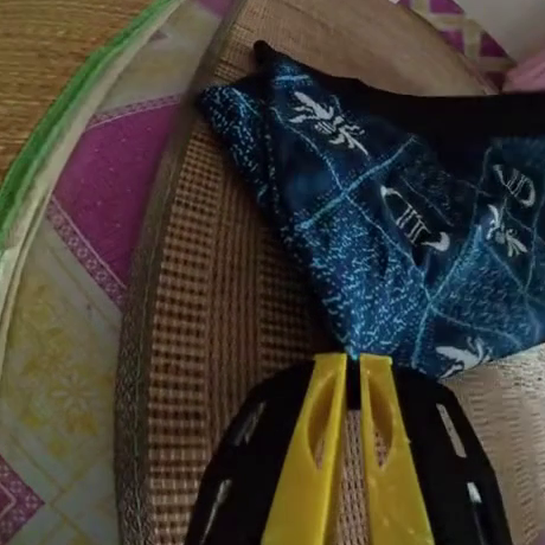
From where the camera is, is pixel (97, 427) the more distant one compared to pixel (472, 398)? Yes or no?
No.
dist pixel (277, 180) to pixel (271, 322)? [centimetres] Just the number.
12.1
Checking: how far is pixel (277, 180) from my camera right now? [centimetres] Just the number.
28.9
